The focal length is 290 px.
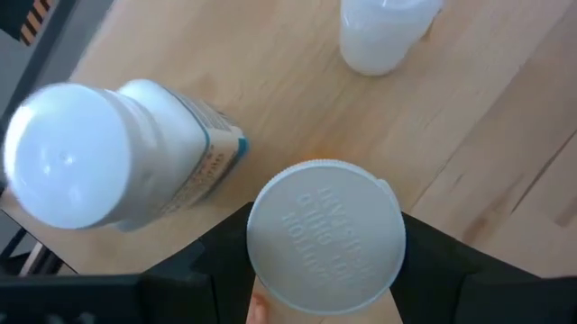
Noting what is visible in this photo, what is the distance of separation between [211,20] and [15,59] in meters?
1.63

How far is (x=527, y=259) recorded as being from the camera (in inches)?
10.66

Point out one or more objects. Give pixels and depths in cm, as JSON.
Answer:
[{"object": "white-capped bottle", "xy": [325, 236], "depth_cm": 8.1}, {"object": "larger white bottle", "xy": [99, 157], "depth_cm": 7.4}]

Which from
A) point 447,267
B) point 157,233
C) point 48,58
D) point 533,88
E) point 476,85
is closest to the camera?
point 447,267

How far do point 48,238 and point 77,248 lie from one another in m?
0.02

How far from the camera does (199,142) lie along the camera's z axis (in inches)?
4.00

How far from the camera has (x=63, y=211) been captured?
0.08m

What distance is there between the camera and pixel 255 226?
83mm

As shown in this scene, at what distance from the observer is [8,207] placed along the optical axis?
179 mm

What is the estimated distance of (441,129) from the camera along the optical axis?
141mm

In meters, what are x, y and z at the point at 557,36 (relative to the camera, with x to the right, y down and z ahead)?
(0.238, -0.115, 0.259)

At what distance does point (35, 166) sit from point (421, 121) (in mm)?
148

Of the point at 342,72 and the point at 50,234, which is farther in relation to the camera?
the point at 50,234

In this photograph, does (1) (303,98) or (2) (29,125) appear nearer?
(2) (29,125)

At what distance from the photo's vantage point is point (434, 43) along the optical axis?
0.456ft

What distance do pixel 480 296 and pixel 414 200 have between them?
9.5cm

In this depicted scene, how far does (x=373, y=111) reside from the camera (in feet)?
0.48

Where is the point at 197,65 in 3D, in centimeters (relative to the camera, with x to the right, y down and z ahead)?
(-5.0, -5.4, 15.7)
